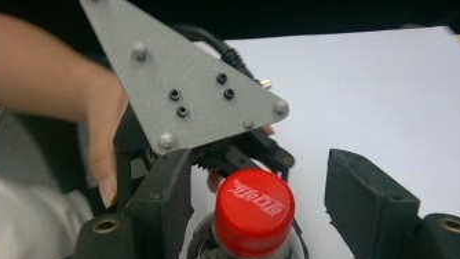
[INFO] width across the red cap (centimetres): 2.9
